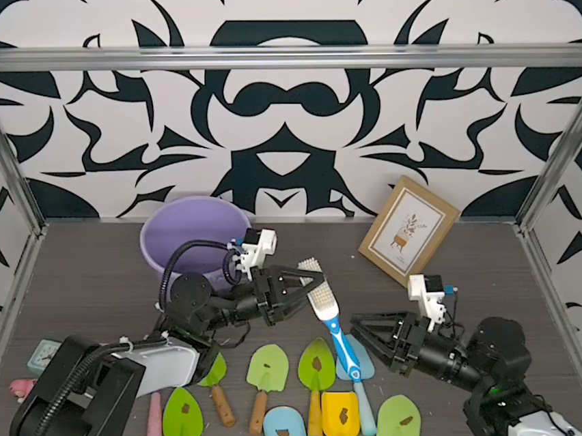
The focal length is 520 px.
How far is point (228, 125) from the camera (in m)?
1.070
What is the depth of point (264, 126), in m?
1.073
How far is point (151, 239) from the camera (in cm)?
95.7
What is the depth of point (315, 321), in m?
0.761
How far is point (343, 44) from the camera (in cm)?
92.9
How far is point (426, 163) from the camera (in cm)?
116.1
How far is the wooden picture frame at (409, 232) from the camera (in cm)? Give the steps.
Actual span ≈ 15.5 cm
Opposite edges: (378, 212), (440, 253)
Apparent span = √((440 - 378)² + (253 - 212)²) = 74 px
Depth = focal length × actual span / apparent span = 520 × 15.5 / 74 = 108.9 cm
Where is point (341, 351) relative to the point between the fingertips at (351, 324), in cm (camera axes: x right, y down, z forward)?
-1.5, 3.8, -0.7
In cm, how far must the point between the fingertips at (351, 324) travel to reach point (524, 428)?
25.6
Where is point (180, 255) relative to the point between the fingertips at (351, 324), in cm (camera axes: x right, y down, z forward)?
-24.1, -9.8, -5.4
